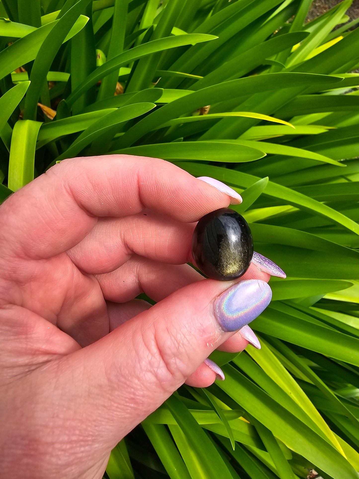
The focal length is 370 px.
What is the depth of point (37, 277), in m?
0.14
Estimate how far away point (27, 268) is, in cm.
13.9
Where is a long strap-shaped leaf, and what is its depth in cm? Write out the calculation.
Pixel: (222, 96)
Edge pixels: (125, 134), (337, 77)
Size in pixels = √((337 - 125)² + (134 - 77)²) = 220 px
True size ≈ 9.7 cm
Depth = focal length · true size / size in pixels = 370 · 9.7 / 220 = 16.3 cm
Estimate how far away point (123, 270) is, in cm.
18.1
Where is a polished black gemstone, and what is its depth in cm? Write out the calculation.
Pixel: (222, 245)
Edge pixels: (221, 209), (223, 281)
Size in pixels = √((223 - 221)² + (281 - 209)²) = 72 px
True size ≈ 2.4 cm
Depth = focal length · true size / size in pixels = 370 · 2.4 / 72 = 12.3 cm
